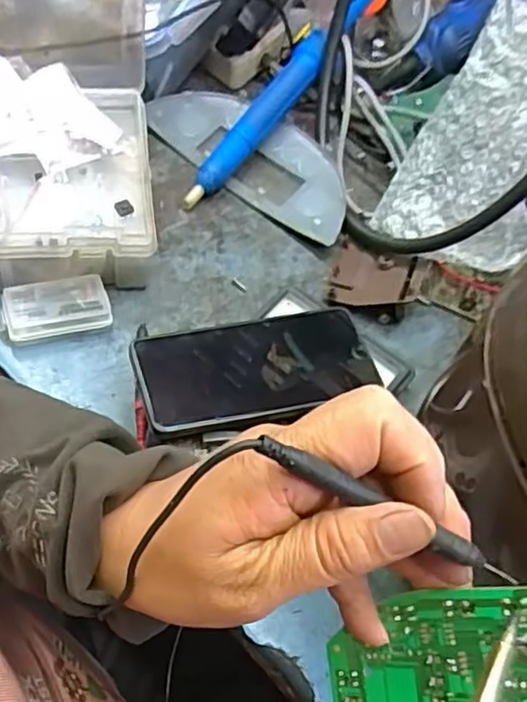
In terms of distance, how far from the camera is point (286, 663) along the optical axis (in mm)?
386

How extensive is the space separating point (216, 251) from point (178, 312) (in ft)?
0.25

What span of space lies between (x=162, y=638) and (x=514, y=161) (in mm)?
454

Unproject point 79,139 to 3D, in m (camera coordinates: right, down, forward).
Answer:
(-0.150, -0.159, 0.527)

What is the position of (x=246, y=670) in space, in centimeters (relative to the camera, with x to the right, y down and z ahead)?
(-1.2, 26.2, 47.6)

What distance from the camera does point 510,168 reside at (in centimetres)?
55.8

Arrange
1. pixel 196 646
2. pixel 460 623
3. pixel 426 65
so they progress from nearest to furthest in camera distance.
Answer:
pixel 460 623 → pixel 196 646 → pixel 426 65

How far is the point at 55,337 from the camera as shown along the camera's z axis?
488mm

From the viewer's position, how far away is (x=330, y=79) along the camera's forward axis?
67.4 centimetres

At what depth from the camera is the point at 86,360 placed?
19.27 inches

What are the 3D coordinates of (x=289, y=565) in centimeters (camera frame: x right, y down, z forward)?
(0.8, 7.4, 20.8)

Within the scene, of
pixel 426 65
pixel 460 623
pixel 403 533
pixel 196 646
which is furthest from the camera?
pixel 426 65

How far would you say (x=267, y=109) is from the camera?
0.63 meters

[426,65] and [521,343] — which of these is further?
[426,65]

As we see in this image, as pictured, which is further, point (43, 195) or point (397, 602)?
point (43, 195)

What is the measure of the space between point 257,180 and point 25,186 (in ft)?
0.72

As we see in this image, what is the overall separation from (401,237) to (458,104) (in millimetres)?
98

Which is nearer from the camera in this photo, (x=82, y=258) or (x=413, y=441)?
(x=413, y=441)

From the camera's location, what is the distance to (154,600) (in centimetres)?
23.0

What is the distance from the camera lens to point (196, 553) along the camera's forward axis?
0.21 meters

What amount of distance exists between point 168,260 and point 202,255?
30 millimetres

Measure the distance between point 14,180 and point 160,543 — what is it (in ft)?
1.27

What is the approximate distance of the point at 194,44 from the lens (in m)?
0.65
